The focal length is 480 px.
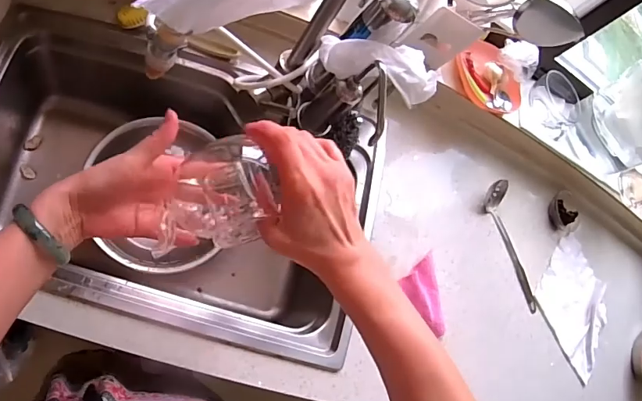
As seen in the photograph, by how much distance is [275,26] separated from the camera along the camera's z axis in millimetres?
806

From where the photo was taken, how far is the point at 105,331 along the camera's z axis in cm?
58.7

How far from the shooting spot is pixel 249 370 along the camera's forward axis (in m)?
0.658

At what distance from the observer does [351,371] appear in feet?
2.331

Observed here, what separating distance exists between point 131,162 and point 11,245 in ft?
0.390

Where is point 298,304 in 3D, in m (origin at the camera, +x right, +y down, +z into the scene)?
(-0.041, 0.196, 0.904)

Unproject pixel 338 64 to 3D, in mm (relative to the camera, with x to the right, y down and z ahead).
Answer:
(28, -169, 589)

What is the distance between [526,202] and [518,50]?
317mm

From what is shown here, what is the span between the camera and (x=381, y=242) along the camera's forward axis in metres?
0.790

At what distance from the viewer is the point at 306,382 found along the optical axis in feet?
2.222

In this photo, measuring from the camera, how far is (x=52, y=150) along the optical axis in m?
0.835

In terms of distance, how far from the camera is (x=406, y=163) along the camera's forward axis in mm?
882

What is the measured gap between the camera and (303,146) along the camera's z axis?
1.266 feet

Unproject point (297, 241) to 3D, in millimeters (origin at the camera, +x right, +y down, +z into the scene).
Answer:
(-18, 33, 382)
